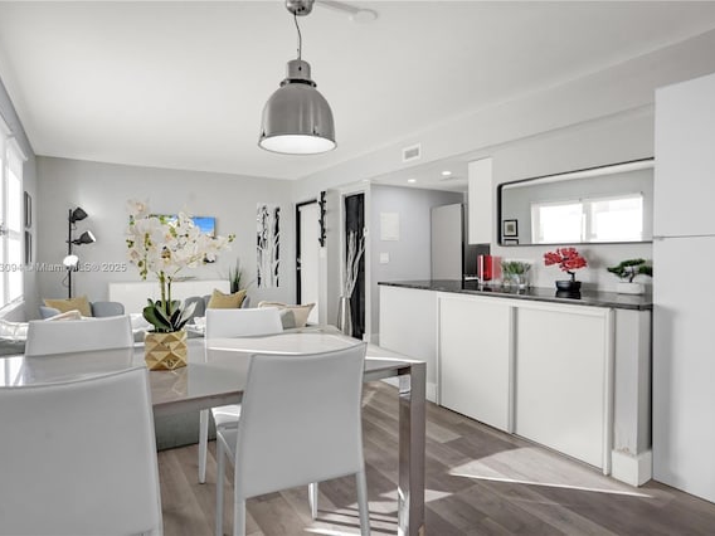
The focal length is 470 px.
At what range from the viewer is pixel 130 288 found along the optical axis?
6.16 m

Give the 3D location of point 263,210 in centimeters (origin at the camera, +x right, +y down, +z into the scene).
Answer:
(-143, -88, 717)

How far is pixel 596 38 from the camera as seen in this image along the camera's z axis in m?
2.54

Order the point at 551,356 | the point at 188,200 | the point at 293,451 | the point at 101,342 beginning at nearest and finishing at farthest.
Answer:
the point at 293,451, the point at 101,342, the point at 551,356, the point at 188,200

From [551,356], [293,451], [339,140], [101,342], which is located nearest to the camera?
[293,451]

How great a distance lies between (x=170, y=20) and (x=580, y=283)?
9.57 feet

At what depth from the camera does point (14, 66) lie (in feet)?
9.96

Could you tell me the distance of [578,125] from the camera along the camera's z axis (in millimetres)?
3066

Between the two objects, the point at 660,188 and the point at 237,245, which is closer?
the point at 660,188

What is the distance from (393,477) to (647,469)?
4.30ft

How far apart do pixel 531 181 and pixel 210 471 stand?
2.89 metres

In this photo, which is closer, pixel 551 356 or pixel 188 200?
pixel 551 356

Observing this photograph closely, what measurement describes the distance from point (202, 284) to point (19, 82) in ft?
12.0

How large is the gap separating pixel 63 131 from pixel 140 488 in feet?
15.0

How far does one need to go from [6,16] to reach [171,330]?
2.00 meters

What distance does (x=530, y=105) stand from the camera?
3331 millimetres

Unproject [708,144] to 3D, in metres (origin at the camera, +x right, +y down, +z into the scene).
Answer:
(1.66, -0.59, 2.16)

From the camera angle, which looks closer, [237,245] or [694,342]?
[694,342]

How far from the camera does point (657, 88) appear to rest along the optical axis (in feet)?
7.86

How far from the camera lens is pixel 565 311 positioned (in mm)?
2681

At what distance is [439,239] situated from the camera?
234 inches

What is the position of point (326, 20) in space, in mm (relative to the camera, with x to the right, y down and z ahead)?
(-159, -1284, 2422)

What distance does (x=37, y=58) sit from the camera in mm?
2921
